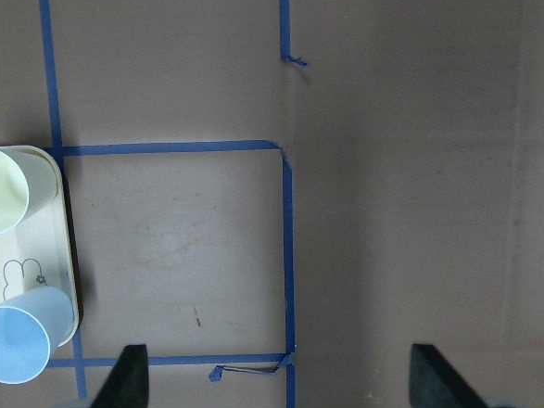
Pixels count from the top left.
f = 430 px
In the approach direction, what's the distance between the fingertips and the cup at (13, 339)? 27.1 centimetres
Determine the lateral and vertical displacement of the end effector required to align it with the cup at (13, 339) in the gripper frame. left 26.0 centimetres / down 12.1 centimetres
